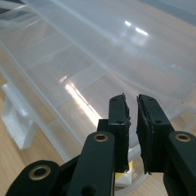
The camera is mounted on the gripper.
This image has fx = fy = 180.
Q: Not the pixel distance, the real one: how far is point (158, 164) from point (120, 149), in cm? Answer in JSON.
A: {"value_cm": 1.8}
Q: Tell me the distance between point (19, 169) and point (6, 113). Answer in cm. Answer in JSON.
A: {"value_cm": 8.1}
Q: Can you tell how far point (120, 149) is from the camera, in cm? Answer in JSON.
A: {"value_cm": 8.1}
